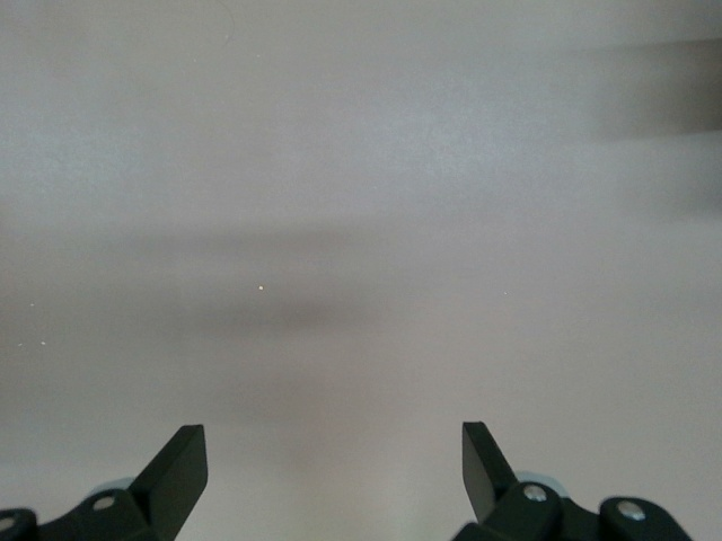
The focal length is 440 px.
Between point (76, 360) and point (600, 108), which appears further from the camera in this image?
point (76, 360)

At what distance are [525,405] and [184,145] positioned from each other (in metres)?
0.55

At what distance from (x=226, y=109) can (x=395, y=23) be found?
219 mm

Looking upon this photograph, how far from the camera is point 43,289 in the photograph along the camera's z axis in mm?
569

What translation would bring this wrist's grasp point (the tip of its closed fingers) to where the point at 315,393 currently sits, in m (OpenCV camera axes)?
(-0.054, 0.103, 0.421)

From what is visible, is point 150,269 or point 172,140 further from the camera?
point 150,269

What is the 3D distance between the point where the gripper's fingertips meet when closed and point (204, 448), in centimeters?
4.8

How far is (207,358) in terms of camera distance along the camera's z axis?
0.58m

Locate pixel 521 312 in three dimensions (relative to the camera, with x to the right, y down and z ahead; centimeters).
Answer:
(20.0, 5.1, 55.2)

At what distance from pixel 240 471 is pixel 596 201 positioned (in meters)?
0.59

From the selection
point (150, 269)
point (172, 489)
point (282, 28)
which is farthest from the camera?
point (150, 269)

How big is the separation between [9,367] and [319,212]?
1.582 ft

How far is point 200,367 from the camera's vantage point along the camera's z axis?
0.58 m

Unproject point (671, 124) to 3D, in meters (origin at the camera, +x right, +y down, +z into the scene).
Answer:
(0.356, -0.171, 0.499)

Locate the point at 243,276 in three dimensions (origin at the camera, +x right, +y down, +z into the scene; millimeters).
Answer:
(-154, 6, 556)

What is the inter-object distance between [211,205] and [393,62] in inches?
10.84

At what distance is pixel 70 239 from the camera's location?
55.4 cm

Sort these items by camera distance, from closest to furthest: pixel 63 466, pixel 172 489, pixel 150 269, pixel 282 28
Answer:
pixel 172 489, pixel 282 28, pixel 150 269, pixel 63 466

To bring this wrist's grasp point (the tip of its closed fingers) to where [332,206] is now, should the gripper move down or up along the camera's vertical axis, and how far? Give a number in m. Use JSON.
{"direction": "up", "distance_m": 0.140}

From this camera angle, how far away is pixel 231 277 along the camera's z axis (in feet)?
1.83

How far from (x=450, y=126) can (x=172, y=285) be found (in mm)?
400

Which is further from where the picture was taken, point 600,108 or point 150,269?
point 150,269

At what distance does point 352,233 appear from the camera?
0.54m

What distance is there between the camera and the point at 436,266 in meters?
0.54

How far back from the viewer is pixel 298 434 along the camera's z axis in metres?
0.60

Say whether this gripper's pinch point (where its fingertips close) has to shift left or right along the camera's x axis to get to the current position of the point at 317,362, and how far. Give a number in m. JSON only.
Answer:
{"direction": "left", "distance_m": 0.050}

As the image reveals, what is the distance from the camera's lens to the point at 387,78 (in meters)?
0.50
